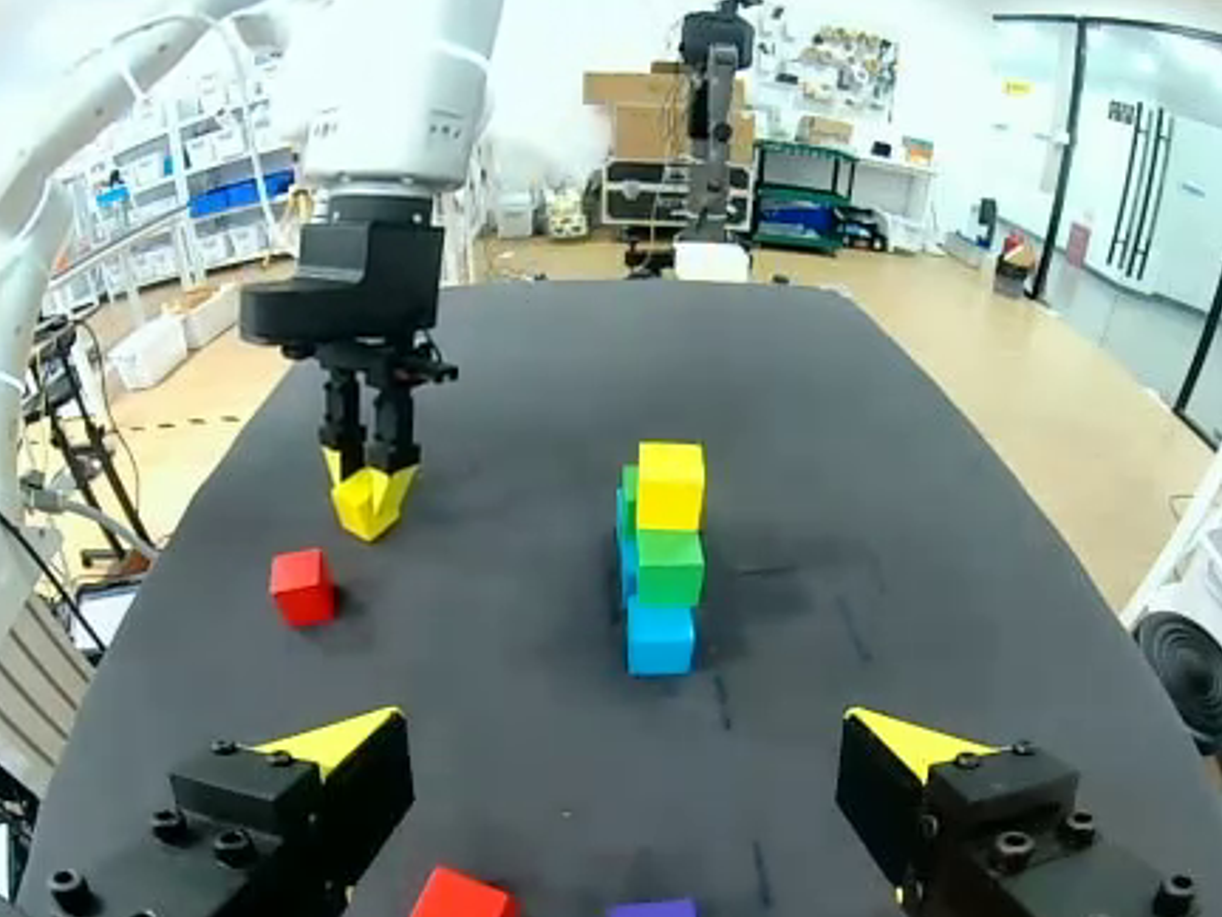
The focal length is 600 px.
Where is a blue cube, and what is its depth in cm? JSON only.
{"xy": [663, 629], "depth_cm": 27.7}
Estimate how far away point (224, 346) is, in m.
2.379
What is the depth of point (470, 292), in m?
0.698
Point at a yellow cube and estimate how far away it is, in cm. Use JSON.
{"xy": [668, 502], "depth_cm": 27.5}
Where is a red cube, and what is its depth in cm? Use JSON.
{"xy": [462, 912], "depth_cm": 16.9}
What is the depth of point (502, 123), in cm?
340.4
